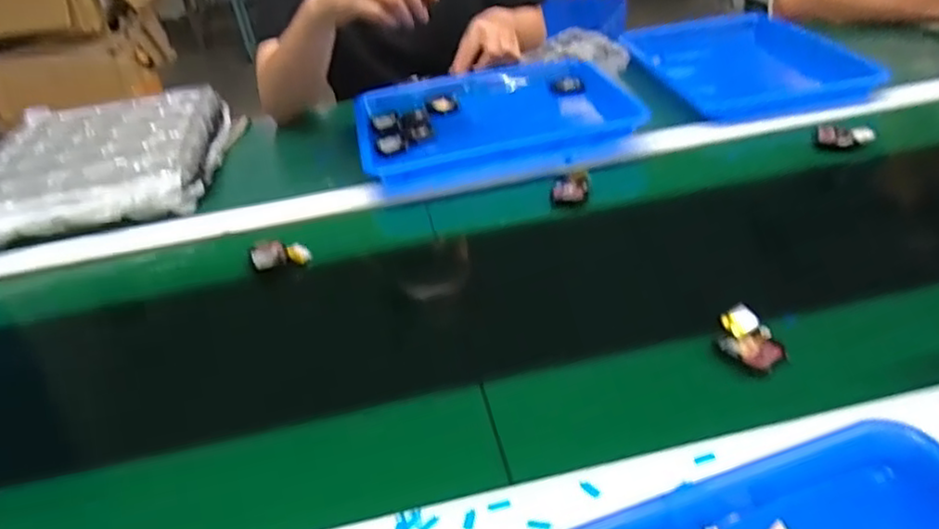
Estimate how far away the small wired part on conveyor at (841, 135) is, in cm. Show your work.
Opposite edges: (814, 135), (876, 137)
Actual span ~ 6.9 cm
Apparent span = sqrt((876 - 814)**2 + (137 - 135)**2) = 62 px
Focal length ~ 670 px
Depth = focal length * actual span / apparent span = 670 * 6.9 / 62 = 74.6 cm
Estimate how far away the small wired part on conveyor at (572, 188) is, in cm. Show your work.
Opposite edges: (551, 190), (589, 189)
Actual span ~ 4.1 cm
Apparent span = sqrt((589 - 551)**2 + (190 - 189)**2) = 38 px
Depth = focal length * actual span / apparent span = 670 * 4.1 / 38 = 72.3 cm
